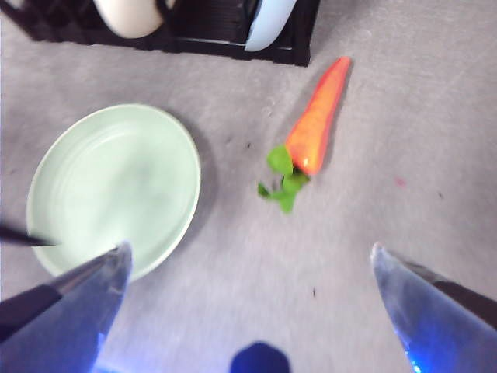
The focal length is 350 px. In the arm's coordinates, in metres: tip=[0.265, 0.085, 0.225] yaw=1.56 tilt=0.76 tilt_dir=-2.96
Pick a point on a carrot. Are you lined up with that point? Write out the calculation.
Carrot: at (318, 120)
Where the gripper would land if lowered straight down: (291, 295)
Gap right in the image ≈ 0.034 m
Gap up in the image ≈ 0.163 m
Image right, in the arm's axes = (cos(yaw), sin(yaw)) = (cos(1.56), sin(1.56)) = (0.011, 1.000)
Image up, in the arm's axes = (-sin(yaw), cos(yaw)) = (-1.000, 0.011)
Move = gap right × image right + gap up × image up = 0.034 × (0.011, 1.000) + 0.163 × (-1.000, 0.011) = (-0.163, 0.036) m
Target = tip + move = (0.265, 0.085) + (-0.163, 0.036) = (0.102, 0.121) m
Length of the move = √((-0.163)² + 0.036²) = 0.167 m
Lined up (within 0.02 m)? 0.167 ≥ 0.02, so no
